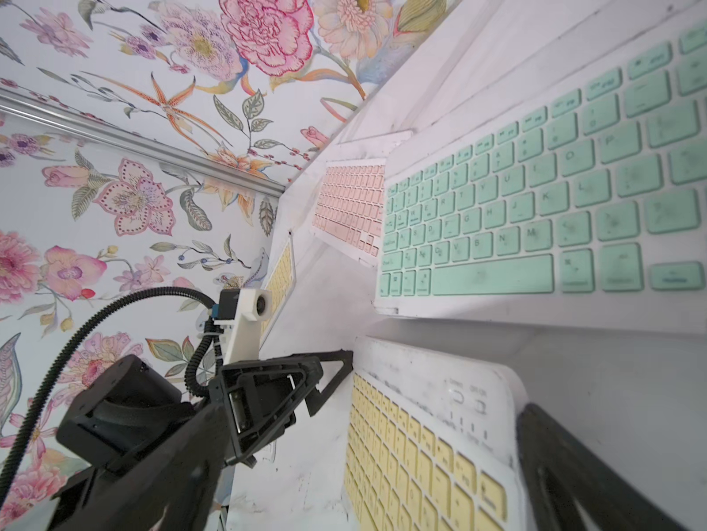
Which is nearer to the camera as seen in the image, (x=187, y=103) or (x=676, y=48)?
(x=676, y=48)

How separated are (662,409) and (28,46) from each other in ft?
2.756

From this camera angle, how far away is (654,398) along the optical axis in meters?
0.124

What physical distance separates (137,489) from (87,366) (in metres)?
0.774

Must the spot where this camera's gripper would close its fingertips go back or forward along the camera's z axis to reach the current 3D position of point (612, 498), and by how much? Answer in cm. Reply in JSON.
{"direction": "back", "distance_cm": 3.8}

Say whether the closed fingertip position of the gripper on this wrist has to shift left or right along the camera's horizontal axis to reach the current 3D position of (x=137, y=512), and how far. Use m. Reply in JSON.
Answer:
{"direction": "left", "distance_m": 0.051}

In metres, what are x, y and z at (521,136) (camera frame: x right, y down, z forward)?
(0.100, -0.072, 0.168)

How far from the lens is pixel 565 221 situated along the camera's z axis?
0.457 feet

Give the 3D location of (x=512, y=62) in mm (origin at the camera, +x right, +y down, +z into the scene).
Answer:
(125, -148, 220)

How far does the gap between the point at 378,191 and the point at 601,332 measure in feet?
0.859

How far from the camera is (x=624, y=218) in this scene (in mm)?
119

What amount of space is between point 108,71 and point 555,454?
738 millimetres

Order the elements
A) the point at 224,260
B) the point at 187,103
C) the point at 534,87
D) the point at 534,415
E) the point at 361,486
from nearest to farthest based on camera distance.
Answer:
the point at 534,415 < the point at 534,87 < the point at 361,486 < the point at 187,103 < the point at 224,260

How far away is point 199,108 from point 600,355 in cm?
68.8

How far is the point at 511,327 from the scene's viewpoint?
0.185m

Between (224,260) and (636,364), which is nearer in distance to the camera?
(636,364)

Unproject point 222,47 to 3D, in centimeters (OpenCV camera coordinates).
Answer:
(-19.4, -30.4, 44.4)

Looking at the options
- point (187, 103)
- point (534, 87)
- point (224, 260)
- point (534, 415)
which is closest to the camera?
point (534, 415)

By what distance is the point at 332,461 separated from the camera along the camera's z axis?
0.341 metres

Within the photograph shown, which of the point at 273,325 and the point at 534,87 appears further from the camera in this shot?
the point at 273,325

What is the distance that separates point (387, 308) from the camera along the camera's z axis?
0.832 feet

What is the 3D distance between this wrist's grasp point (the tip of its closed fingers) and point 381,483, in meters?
0.119

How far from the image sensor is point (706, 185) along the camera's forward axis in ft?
0.329

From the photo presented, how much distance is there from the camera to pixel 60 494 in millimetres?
285

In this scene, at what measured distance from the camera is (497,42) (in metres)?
0.238

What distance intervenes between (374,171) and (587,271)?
0.282 meters

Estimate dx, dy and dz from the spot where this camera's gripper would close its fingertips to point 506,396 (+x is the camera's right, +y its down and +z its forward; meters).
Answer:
(0.047, -0.006, 0.004)
